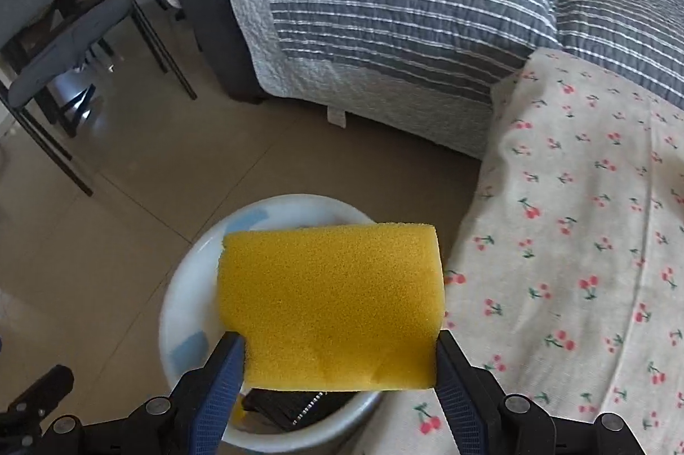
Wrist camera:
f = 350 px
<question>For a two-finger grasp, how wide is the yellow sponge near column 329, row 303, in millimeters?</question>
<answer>78 mm.</answer>
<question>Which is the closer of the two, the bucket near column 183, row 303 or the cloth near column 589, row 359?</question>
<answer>The cloth.</answer>
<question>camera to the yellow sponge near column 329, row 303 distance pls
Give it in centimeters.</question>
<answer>11.3 cm.</answer>
